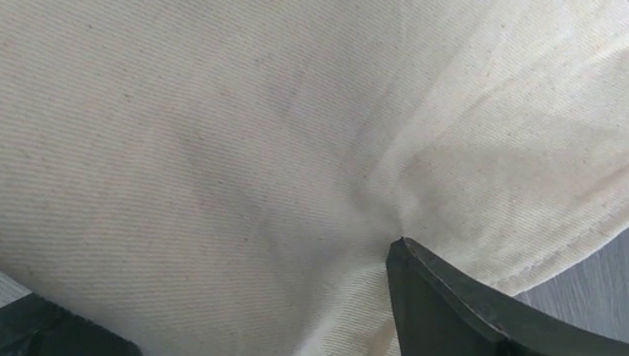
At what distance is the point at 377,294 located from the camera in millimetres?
148

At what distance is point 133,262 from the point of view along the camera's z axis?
0.10 metres

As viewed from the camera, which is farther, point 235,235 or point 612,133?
point 612,133

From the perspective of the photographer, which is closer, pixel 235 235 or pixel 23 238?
pixel 23 238

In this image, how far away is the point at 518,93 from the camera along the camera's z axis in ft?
0.48

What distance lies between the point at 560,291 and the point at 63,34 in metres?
0.34

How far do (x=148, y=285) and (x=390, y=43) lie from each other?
0.08 m

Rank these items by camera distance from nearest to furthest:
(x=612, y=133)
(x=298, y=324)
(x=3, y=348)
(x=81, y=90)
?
(x=3, y=348) → (x=81, y=90) → (x=298, y=324) → (x=612, y=133)

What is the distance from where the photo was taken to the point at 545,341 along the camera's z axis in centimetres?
7.4

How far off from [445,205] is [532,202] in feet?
0.10

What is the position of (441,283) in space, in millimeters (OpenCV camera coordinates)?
(25, 21, 106)

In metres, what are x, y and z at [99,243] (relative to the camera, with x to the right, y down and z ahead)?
(-0.039, 0.012, 0.093)

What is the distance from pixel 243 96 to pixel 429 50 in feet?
0.16

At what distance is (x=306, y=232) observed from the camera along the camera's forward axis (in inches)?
5.06

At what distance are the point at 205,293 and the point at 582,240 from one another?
120mm

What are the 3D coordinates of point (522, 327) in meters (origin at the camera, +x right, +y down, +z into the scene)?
(0.032, 0.023, 0.083)

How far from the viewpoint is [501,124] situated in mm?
148

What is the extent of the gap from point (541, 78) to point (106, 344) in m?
0.13

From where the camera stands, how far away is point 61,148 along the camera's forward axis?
8.7cm

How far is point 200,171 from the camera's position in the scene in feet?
0.35

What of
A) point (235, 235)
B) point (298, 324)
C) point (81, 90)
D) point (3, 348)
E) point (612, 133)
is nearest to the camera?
point (3, 348)

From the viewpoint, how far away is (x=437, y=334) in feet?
0.35

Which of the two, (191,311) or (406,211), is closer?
(191,311)
